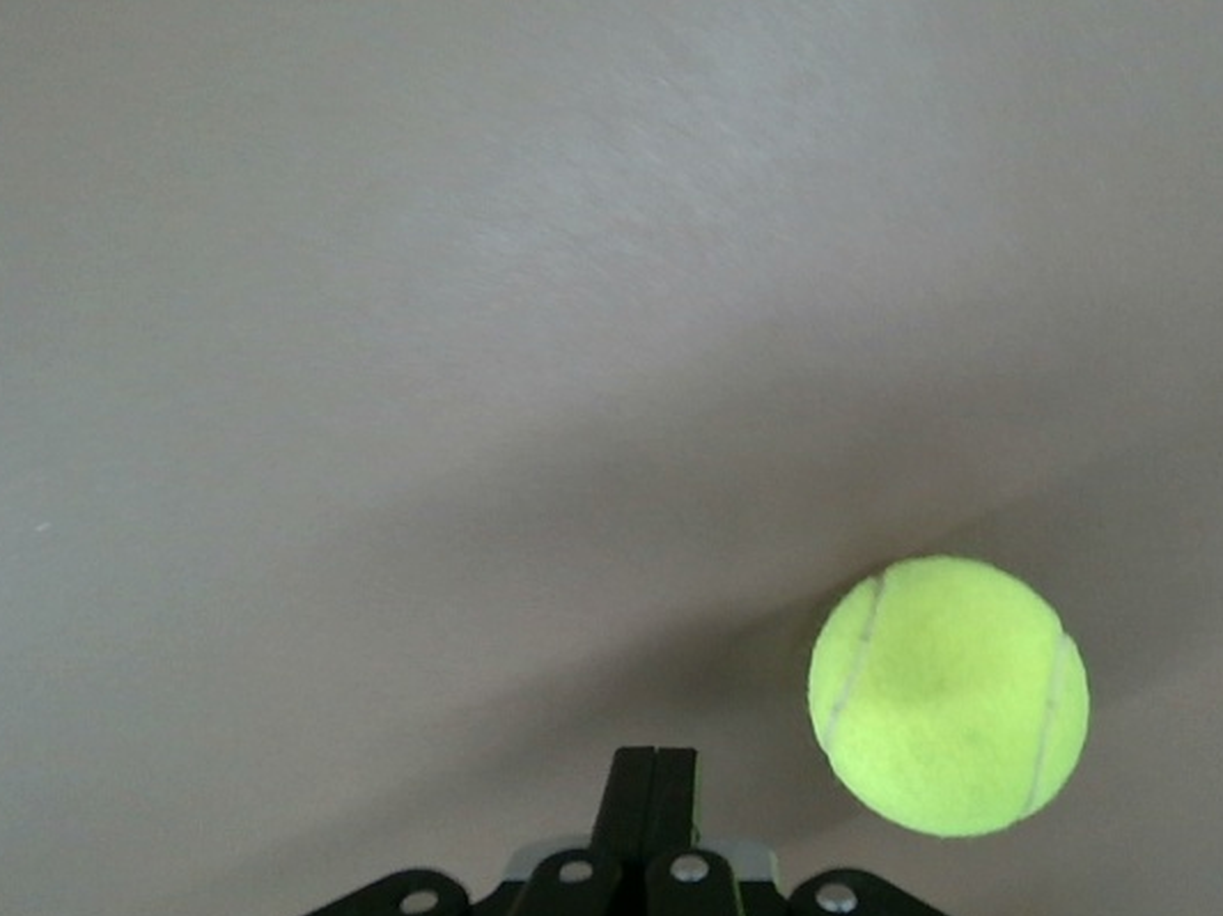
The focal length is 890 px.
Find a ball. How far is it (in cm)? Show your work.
Pixel: (951, 696)
Edges: (808, 696), (1088, 696)
Span in pixels = 1088 - 808 = 280 px
Actual span ≈ 6.3 cm
Depth = focal length × actual span / span in pixels = 890 × 6.3 / 280 = 20.0 cm
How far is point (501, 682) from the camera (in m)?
0.241
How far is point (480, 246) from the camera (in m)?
0.221
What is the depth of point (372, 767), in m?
0.246
